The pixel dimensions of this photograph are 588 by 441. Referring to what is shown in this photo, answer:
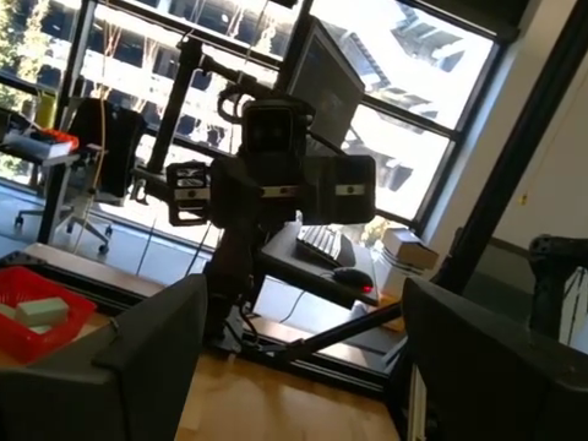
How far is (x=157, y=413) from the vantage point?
0.07 m

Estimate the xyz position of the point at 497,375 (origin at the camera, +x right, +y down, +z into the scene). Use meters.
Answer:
(0.034, 0.026, 0.069)

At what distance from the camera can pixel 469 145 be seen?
11.016ft

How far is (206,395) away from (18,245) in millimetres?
2608

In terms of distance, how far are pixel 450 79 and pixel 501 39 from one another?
463mm

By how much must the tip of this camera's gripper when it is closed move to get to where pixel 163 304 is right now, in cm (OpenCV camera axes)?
(-2.9, -0.3, -2.9)

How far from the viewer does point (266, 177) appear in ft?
1.21

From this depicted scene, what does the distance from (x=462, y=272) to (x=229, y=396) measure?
435 millimetres

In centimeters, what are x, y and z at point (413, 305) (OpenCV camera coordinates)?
(2.9, 2.1, 9.9)

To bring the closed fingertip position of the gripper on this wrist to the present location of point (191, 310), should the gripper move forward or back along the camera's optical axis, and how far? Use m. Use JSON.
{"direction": "back", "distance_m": 0.023}

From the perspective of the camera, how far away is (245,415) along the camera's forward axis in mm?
573

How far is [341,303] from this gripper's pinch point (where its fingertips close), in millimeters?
1033

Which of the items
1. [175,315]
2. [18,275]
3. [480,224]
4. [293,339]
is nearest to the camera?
[175,315]

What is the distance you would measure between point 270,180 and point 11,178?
12.121 feet

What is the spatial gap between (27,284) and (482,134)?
336.5 cm

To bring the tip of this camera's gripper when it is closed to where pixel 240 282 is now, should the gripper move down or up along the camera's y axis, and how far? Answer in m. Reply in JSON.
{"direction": "down", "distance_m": 0.084}

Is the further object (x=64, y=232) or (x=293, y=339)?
(x=64, y=232)

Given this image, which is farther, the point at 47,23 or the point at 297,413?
the point at 47,23

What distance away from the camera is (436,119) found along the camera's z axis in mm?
3560

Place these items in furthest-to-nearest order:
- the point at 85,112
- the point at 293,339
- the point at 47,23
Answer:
the point at 47,23 > the point at 85,112 > the point at 293,339

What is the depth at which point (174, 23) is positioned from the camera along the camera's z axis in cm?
314.7

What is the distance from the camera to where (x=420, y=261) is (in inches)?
139.72

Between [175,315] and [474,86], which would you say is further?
[474,86]

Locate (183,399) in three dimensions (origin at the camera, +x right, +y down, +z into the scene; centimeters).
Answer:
(-2.4, 4.0, 8.5)

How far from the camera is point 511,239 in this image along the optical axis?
10.354ft

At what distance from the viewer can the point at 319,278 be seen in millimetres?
1111

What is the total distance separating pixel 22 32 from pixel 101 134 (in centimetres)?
129.7
